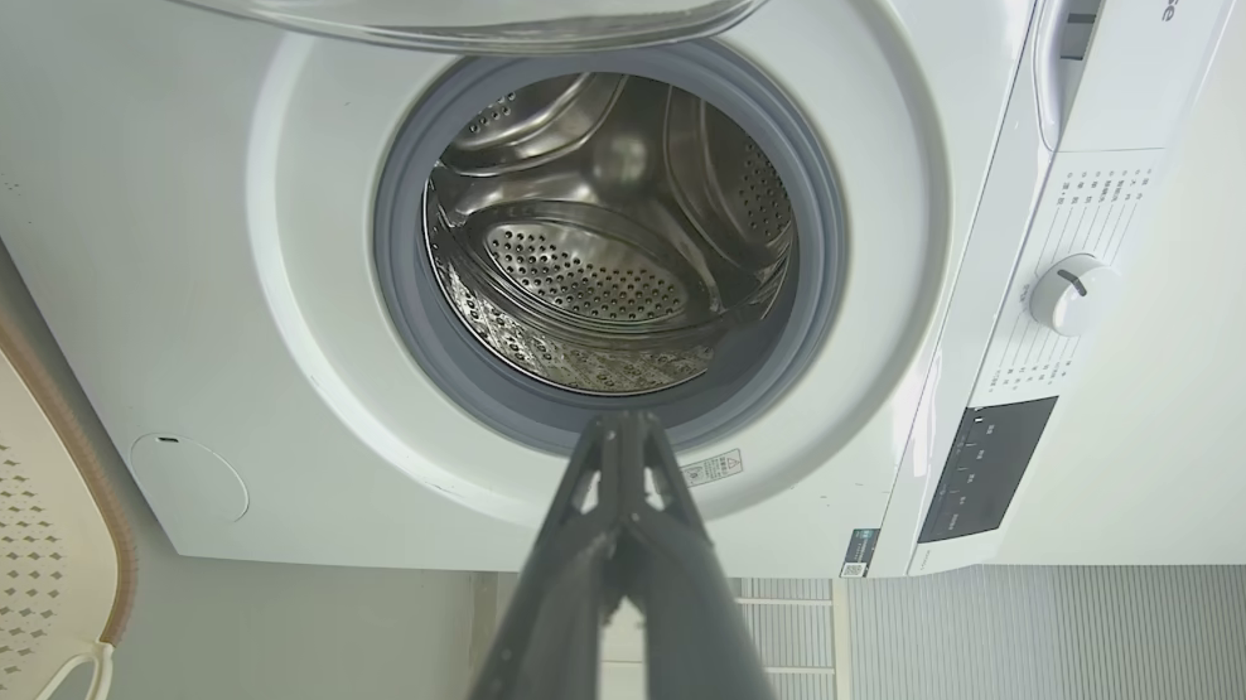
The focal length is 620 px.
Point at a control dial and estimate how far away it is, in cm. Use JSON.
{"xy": [1071, 297], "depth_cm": 43.6}
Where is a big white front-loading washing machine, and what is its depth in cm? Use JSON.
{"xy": [376, 170], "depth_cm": 42.5}
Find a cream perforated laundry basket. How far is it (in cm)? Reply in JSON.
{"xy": [6, 609], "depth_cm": 40.8}
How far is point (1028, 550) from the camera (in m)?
0.635
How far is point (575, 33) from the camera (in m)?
0.372
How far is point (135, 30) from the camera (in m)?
0.361
